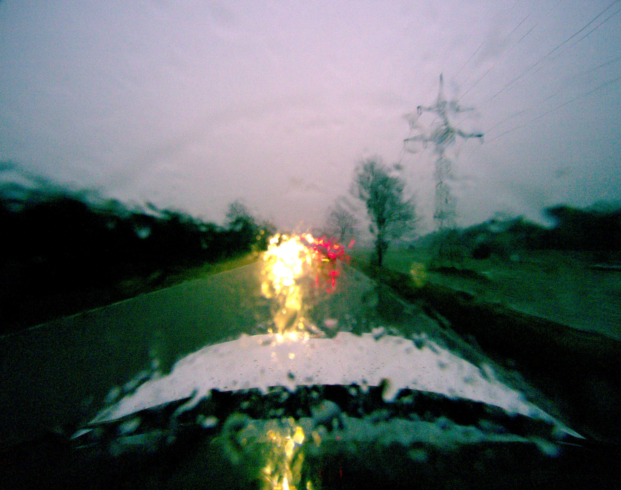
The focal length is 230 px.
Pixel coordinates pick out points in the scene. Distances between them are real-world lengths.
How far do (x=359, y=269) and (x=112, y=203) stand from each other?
58.1ft

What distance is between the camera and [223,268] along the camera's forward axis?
15.6 m

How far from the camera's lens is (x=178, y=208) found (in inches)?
979

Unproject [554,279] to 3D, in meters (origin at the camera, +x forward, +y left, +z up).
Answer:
(29.54, -30.49, -4.51)

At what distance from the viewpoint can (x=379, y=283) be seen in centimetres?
898

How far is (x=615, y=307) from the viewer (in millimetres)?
17050

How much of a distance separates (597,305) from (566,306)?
2605mm

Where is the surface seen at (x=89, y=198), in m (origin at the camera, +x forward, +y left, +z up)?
(14.86, 14.41, 2.84)

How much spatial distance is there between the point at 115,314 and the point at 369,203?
68.6 feet

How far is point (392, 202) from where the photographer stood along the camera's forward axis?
69.8 feet

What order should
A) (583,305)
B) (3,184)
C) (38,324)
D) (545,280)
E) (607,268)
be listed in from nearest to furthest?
(38,324) → (3,184) → (583,305) → (545,280) → (607,268)

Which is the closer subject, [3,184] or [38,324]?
[38,324]

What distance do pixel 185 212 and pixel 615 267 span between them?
67.0 metres

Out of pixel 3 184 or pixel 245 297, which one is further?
pixel 3 184

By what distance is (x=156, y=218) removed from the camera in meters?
18.1

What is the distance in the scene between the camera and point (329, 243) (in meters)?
15.9

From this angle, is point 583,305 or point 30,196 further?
point 583,305

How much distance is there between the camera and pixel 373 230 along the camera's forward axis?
2709cm

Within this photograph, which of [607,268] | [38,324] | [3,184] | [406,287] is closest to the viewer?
[38,324]

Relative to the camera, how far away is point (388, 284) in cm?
885

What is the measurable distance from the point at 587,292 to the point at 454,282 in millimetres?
10858

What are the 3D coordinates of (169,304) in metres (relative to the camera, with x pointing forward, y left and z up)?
(6.21, 3.87, -1.61)

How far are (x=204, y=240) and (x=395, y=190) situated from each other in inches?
697
